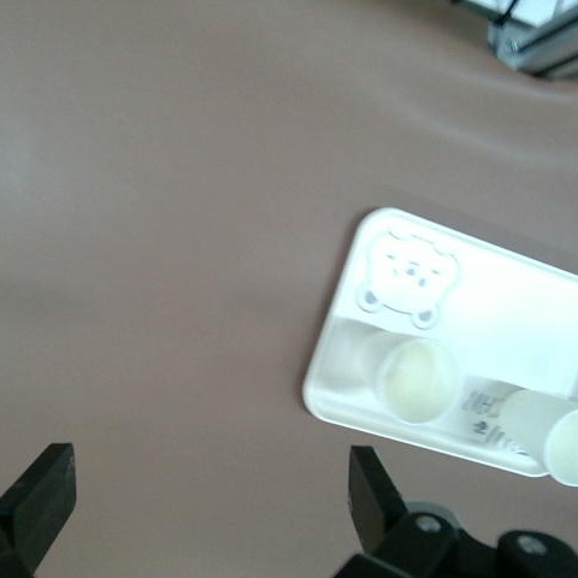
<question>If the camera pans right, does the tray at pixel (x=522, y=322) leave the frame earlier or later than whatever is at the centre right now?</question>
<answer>later</answer>
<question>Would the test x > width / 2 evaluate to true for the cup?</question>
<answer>yes</answer>
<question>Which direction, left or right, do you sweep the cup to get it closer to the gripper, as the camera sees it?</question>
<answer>left</answer>
